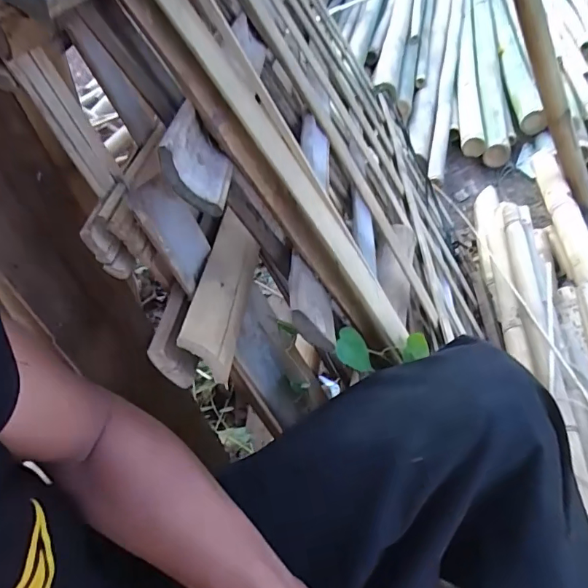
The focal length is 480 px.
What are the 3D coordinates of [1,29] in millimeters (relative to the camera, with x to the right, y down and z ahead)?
(-165, -149, 275)

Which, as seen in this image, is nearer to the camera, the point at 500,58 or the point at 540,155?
the point at 540,155

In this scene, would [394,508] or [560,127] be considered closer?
[394,508]

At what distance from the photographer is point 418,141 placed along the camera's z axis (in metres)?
1.68

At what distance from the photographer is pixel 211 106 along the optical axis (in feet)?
1.05

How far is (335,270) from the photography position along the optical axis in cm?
39.5

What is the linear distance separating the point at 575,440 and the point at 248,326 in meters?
0.60

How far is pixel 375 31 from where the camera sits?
2190 millimetres

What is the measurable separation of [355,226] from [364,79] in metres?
1.76

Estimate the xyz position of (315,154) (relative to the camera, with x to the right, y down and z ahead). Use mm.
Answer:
(25, -164, 570)

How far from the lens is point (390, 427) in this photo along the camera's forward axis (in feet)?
1.05

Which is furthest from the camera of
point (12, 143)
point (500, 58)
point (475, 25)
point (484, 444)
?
point (475, 25)

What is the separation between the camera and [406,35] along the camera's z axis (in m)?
2.11

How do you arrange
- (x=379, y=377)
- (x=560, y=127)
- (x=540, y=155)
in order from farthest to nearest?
(x=540, y=155) → (x=560, y=127) → (x=379, y=377)

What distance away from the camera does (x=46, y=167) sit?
433mm

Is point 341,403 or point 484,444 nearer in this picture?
point 484,444

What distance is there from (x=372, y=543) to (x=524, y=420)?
127 mm

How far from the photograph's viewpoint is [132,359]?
0.54 meters

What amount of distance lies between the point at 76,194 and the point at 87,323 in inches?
5.21

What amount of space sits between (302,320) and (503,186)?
1539mm

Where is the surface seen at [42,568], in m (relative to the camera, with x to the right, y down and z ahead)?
(-0.120, 0.131, 0.227)

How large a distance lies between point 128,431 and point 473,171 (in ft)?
5.36

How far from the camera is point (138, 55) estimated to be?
336 mm
